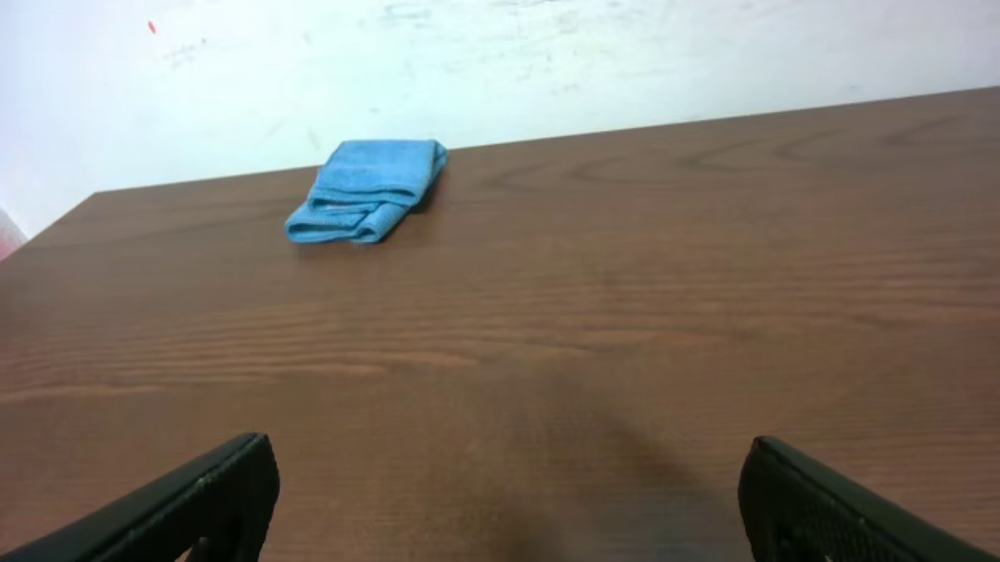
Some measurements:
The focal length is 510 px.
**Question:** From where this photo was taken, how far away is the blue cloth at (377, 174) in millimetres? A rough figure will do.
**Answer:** Around 489 mm.

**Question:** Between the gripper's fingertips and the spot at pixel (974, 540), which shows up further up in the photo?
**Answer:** In the photo, the gripper's fingertips appear further up.

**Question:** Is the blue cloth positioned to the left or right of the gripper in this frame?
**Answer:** Looks like left.

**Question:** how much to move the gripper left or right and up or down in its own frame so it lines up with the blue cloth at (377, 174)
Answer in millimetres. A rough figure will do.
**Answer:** It's 123 mm to the left and 50 mm down in the gripper's frame.

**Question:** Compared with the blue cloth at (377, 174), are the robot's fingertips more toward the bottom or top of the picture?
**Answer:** The robot's fingertips are closer to the bottom edge than the blue cloth at (377, 174).

